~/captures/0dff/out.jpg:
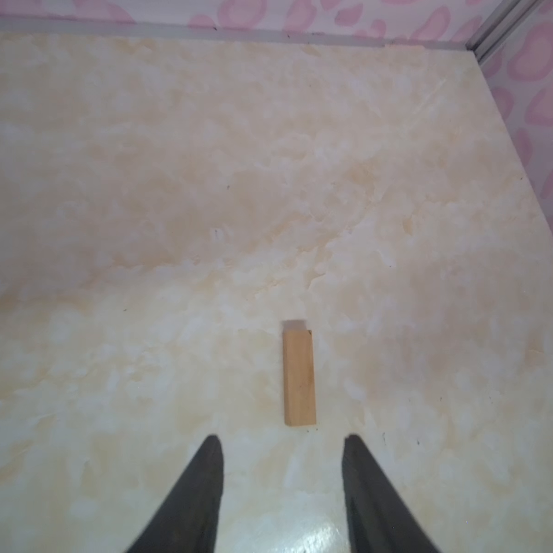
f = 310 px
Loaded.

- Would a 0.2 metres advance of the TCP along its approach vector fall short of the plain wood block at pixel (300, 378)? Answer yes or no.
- No
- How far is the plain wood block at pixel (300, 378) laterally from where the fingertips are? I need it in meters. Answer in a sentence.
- For the fingers to line up with the plain wood block at pixel (300, 378), the hand should shift 0.015 metres to the right.
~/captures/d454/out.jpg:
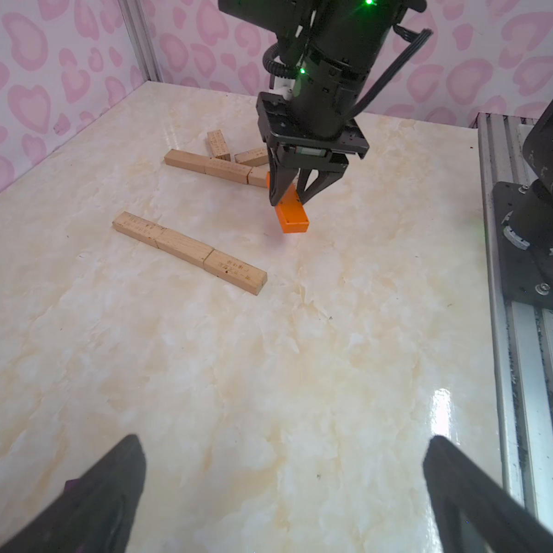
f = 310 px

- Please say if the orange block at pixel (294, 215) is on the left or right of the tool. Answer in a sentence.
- The side of the gripper that the orange block at pixel (294, 215) is on is the right.
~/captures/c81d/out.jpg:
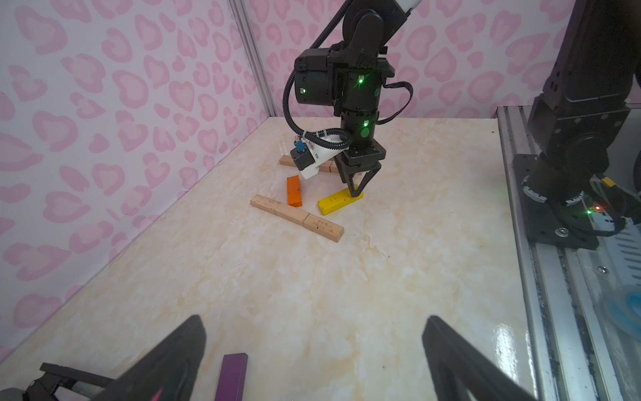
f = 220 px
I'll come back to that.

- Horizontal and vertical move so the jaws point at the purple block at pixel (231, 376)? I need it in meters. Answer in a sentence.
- For the TCP to aim directly at the purple block at pixel (231, 376), the required in-plane correction is 0.100 metres to the left and 0.219 metres down.
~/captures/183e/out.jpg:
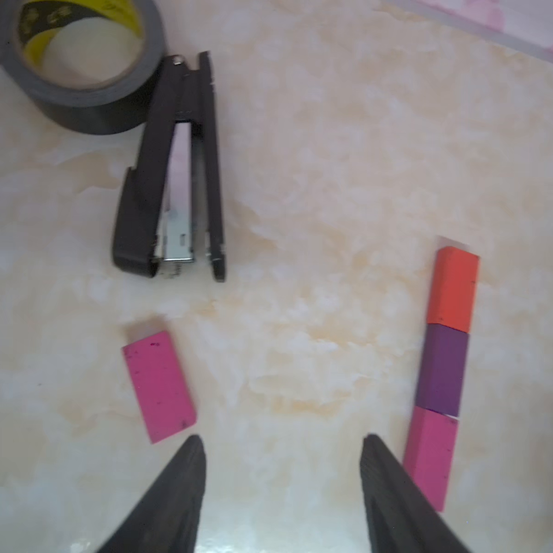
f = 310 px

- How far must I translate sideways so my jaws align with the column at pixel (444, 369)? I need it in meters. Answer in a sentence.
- The side offset from the fingertips to the column at pixel (444, 369) works out to 0.122 metres to the right.
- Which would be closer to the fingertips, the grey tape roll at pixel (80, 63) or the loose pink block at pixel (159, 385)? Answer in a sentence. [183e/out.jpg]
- Weighing the grey tape roll at pixel (80, 63) against the loose pink block at pixel (159, 385), the one closer to the hand is the loose pink block.
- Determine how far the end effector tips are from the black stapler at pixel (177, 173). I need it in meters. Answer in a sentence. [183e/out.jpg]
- The black stapler at pixel (177, 173) is located 0.178 metres from the end effector's fingertips.
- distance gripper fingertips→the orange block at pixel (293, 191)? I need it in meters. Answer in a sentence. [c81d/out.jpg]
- The distance separating the orange block at pixel (293, 191) from the fingertips is 0.410 metres.
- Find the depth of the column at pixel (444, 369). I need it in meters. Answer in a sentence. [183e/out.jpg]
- The distance between the camera and the column at pixel (444, 369) comes out to 0.234 metres.
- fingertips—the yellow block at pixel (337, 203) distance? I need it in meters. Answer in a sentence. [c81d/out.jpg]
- Measured from the fingertips, the yellow block at pixel (337, 203) is 0.357 metres away.
